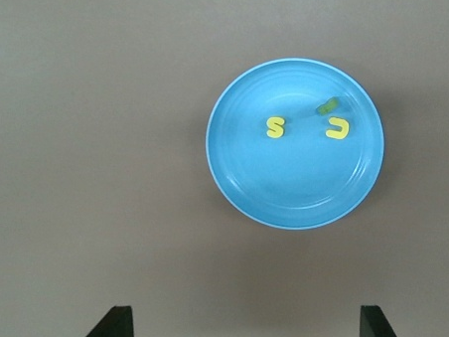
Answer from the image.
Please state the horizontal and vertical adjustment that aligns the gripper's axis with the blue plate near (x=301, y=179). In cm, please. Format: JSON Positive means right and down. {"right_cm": 4.4, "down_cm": -2.3}
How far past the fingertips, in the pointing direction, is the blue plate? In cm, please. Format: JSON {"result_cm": 29.5}
